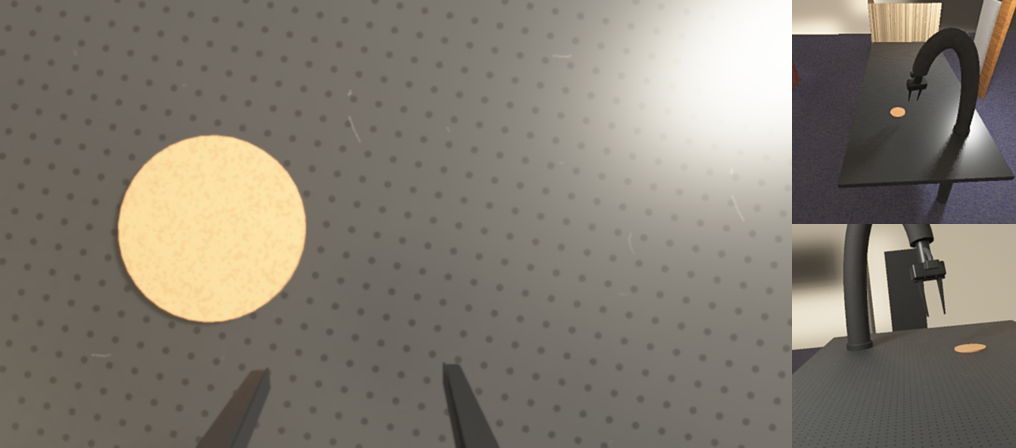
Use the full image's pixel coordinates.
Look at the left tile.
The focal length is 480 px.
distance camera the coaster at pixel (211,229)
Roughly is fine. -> approx. 0.23 m
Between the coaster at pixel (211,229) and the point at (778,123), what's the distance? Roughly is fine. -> approx. 0.28 m
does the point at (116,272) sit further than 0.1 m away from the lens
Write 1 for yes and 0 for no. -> 1
